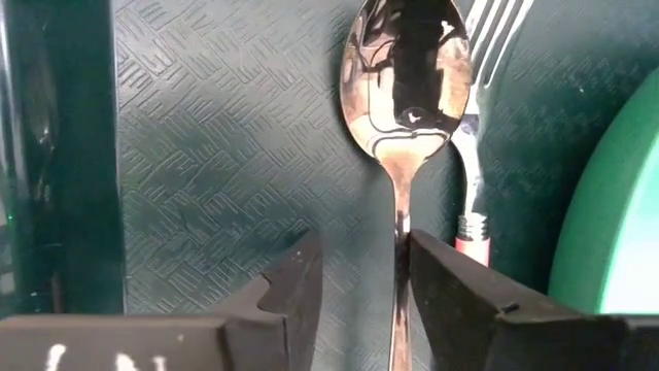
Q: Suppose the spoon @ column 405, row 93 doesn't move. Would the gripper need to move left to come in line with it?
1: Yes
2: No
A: 2
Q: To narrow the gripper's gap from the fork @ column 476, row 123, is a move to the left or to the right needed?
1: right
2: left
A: 1
